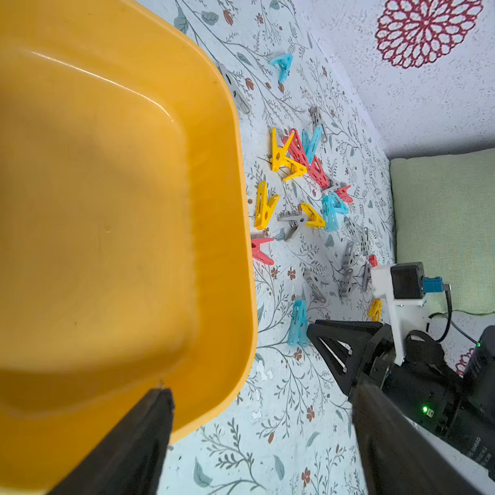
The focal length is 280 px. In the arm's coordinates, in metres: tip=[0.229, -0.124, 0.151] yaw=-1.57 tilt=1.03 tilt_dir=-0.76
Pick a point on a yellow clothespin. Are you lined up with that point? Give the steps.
Yellow clothespin: at (265, 205)
Where the gripper would land, going straight down: (111, 355)
Error right in the image ≈ 0.155 m
Error up in the image ≈ 0.140 m
Image right, in the arm's axes = (cos(yaw), sin(yaw)) = (cos(-1.57), sin(-1.57)) = (0.001, -1.000)
Image up, in the arm's axes = (-sin(yaw), cos(yaw)) = (1.000, 0.001)
Move = error right * image right + error up * image up = 0.155 * (0.001, -1.000) + 0.140 * (1.000, 0.001) = (0.140, -0.155) m
Target = tip + move = (0.229, -0.124) + (0.140, -0.155) = (0.369, -0.279) m
Distance to move = sqrt(0.140^2 + (-0.155)^2) = 0.209 m
Lined up (within 0.02 m)? 0.209 >= 0.02, so no
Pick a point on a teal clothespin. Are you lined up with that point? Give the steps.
Teal clothespin: at (282, 60)
Where the gripper would land, going straight down: (111, 355)
Error right in the image ≈ 0.196 m
Error up in the image ≈ 0.361 m
Image right, in the arm's axes = (cos(yaw), sin(yaw)) = (cos(-1.57), sin(-1.57)) = (0.001, -1.000)
Image up, in the arm's axes = (-sin(yaw), cos(yaw)) = (1.000, 0.001)
Move = error right * image right + error up * image up = 0.196 * (0.001, -1.000) + 0.361 * (1.000, 0.001) = (0.361, -0.196) m
Target = tip + move = (0.229, -0.124) + (0.361, -0.196) = (0.590, -0.320) m
Distance to move = sqrt(0.361^2 + (-0.196)^2) = 0.411 m
Lined up (within 0.02 m)? 0.411 >= 0.02, so no
